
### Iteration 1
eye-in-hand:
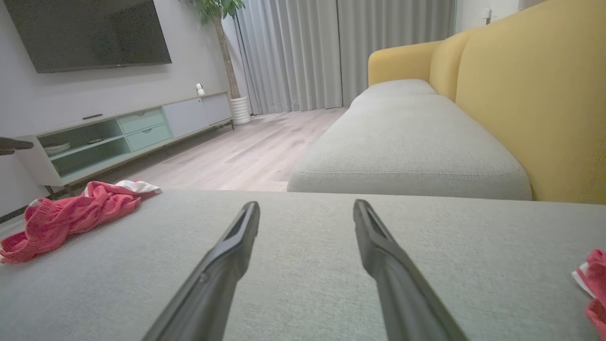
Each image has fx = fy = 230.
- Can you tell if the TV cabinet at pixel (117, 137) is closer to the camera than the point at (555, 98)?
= Nope.
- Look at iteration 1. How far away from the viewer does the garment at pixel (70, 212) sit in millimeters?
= 376
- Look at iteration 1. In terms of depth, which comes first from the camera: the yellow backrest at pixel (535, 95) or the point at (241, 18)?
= yellow backrest at pixel (535, 95)

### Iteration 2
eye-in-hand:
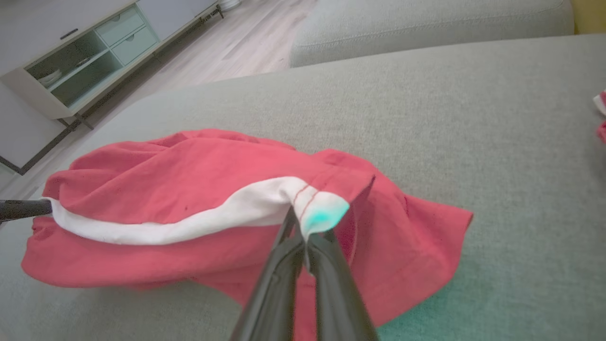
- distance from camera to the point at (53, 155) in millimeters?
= 1553

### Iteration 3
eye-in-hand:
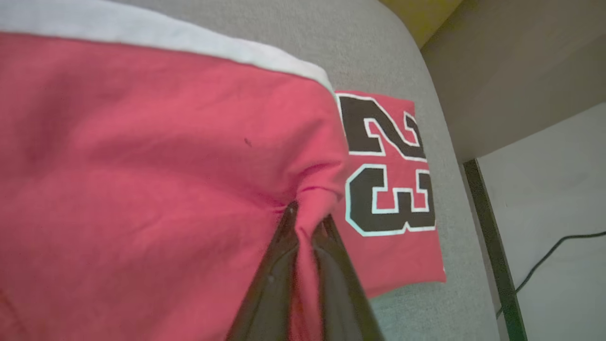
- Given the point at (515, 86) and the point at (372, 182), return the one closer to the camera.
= point at (372, 182)
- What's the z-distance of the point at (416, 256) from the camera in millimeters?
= 150
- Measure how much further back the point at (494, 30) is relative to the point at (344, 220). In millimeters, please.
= 218
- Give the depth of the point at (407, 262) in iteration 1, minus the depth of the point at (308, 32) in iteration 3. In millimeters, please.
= -144
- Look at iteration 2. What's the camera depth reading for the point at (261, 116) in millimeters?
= 286
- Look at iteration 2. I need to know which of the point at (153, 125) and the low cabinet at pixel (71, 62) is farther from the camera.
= low cabinet at pixel (71, 62)
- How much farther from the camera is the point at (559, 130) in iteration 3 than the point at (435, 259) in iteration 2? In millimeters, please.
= 364
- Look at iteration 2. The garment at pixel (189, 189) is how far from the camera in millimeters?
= 162
